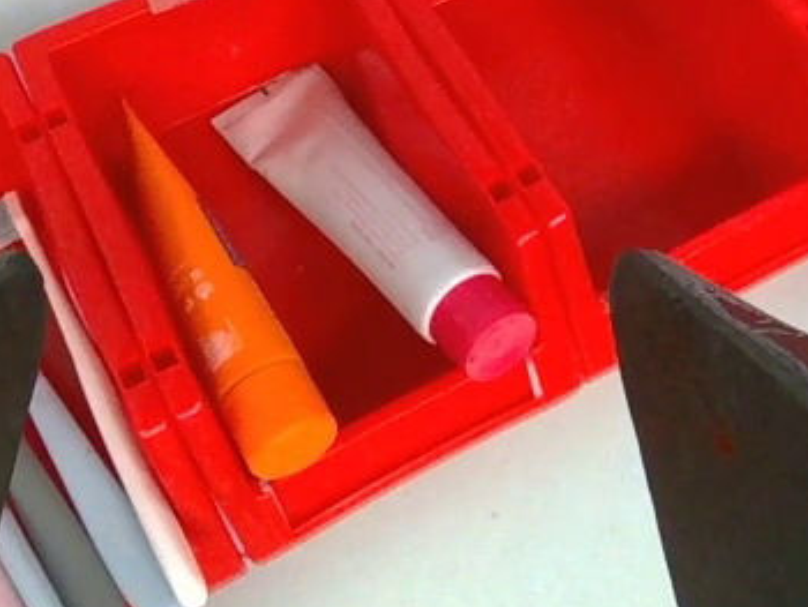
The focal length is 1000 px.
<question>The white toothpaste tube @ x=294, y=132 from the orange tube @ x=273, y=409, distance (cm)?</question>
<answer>It comes to 12.3 centimeters.</answer>
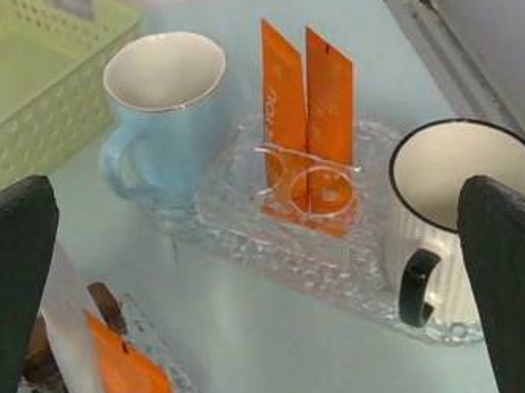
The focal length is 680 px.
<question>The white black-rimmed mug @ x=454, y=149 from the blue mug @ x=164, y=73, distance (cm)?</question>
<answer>It comes to 20.3 centimeters.</answer>
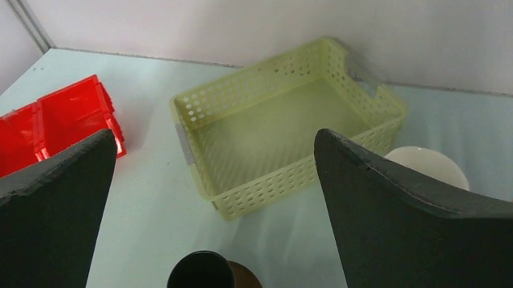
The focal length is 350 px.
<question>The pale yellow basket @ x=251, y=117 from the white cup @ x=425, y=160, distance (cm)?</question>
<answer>It comes to 28.9 centimeters.</answer>
